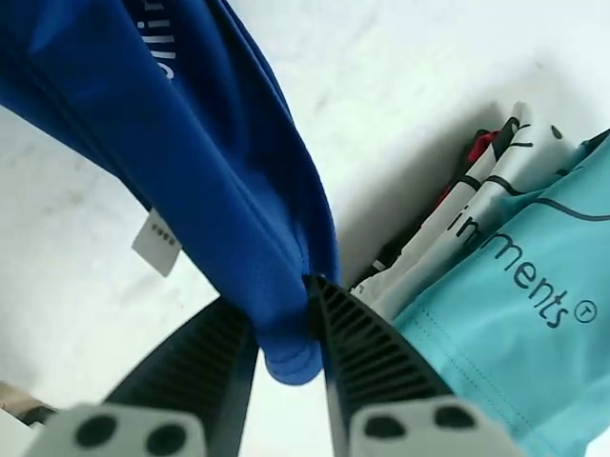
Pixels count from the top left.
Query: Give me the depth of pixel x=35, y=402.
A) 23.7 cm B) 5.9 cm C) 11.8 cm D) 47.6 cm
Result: A) 23.7 cm
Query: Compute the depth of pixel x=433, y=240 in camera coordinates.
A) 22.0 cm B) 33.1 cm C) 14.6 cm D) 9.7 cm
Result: A) 22.0 cm
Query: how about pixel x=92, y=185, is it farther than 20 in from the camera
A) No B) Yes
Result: A) No
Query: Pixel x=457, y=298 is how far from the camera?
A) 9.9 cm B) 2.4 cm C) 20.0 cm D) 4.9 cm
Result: C) 20.0 cm
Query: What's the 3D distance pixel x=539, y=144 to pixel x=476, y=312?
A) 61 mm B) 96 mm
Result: B) 96 mm
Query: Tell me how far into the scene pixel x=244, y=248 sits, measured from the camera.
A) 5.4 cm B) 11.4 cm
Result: B) 11.4 cm
